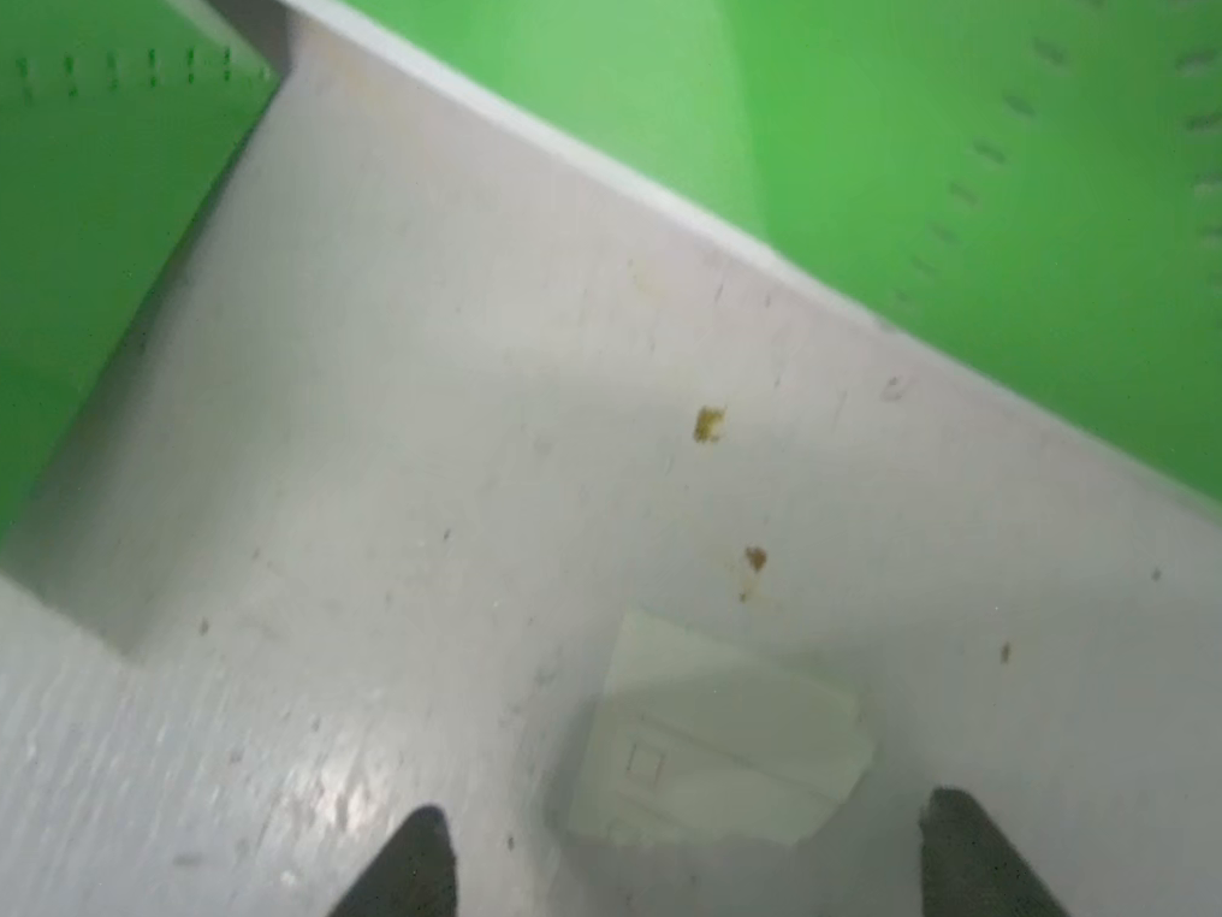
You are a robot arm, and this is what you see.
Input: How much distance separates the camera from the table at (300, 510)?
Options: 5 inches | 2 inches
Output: 5 inches
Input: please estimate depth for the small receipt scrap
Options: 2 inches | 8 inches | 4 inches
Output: 4 inches
